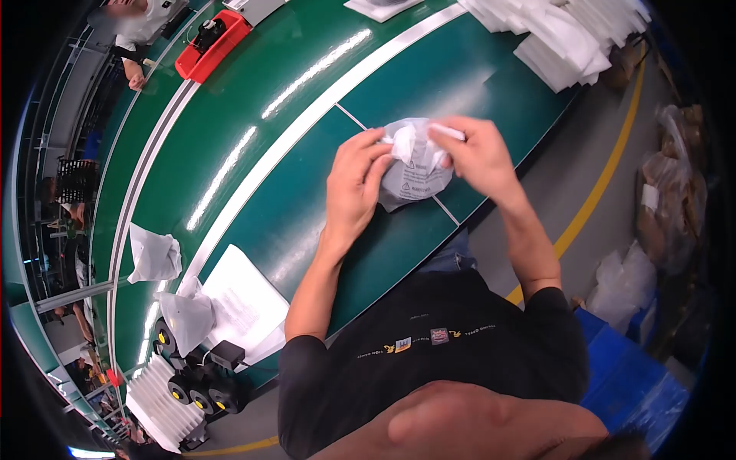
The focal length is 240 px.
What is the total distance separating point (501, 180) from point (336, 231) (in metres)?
0.221

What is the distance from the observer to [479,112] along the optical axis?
480 millimetres

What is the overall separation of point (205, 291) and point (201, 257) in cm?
9.8

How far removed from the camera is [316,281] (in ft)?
1.152

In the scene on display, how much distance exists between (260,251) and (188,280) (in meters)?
0.288

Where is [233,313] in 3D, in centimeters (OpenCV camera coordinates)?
(-33.9, 19.8, 51.7)

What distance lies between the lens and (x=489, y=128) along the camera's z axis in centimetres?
22.1

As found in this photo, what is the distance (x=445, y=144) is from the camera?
262 mm

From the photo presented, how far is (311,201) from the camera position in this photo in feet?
1.524

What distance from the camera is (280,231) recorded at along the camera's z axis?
18.81 inches

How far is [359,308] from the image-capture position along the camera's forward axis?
0.458 m

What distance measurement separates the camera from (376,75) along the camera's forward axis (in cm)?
41.7

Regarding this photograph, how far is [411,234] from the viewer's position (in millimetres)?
441

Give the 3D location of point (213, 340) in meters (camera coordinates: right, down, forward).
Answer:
(-0.440, 0.303, 0.535)

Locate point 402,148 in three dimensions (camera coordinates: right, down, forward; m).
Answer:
(0.049, -0.111, 0.282)
